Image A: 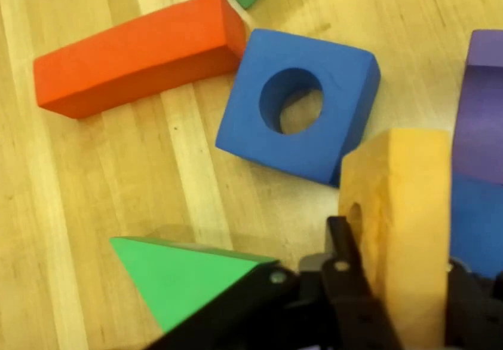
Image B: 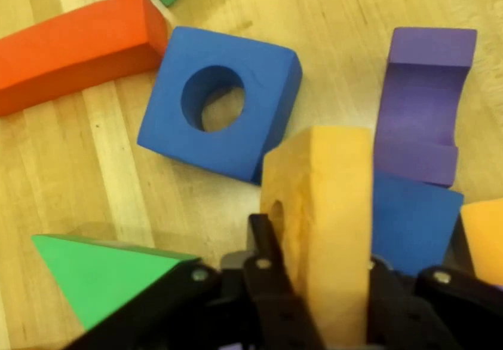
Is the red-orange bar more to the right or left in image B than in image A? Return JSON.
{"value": "left"}

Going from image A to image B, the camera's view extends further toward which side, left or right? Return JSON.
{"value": "right"}

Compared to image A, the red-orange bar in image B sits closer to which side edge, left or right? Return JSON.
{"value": "left"}

